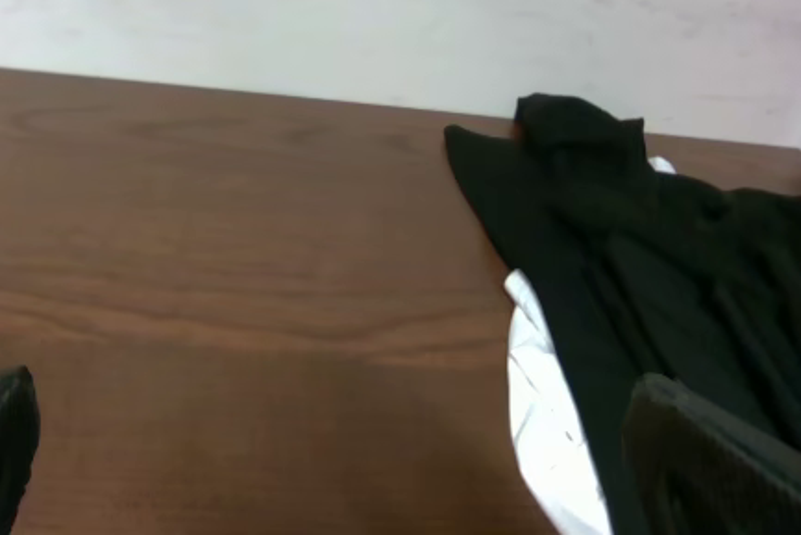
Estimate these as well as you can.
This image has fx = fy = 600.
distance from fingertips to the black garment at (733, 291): 34.0 centimeters
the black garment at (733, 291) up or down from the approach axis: down
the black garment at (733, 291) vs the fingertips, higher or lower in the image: higher
